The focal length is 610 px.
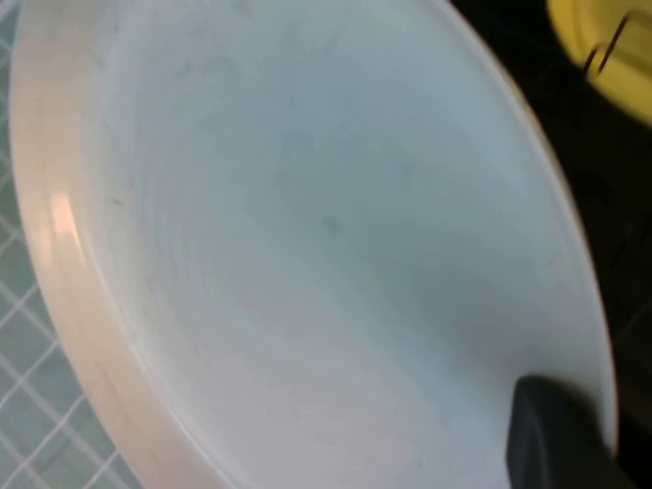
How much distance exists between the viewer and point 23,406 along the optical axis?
476 mm

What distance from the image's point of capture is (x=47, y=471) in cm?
46.0

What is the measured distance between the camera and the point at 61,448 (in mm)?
463

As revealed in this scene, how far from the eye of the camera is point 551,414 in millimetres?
97

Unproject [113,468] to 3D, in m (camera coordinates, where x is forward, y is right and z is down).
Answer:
(0.455, -0.149, 0.159)

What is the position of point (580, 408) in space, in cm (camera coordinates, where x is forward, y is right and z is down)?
(10.0, 4.2, 2.5)

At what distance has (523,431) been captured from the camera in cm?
10.6

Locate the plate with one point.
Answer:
[307, 234]

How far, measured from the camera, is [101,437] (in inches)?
18.22

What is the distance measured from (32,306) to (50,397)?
7.7cm

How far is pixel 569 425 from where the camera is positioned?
0.304 ft

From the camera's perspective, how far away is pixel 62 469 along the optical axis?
45.9 centimetres
